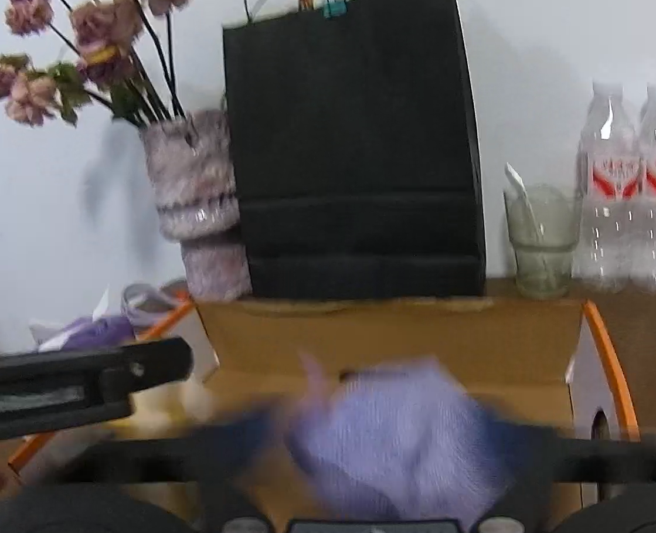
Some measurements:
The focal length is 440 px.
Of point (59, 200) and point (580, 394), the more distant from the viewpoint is point (59, 200).
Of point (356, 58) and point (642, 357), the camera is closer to point (642, 357).
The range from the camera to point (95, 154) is 71.8 cm.
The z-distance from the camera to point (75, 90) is 45.0 cm.
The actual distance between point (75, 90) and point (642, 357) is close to 67.4 cm.
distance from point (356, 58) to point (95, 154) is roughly 57.2 cm
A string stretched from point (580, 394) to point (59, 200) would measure 97.1 cm.
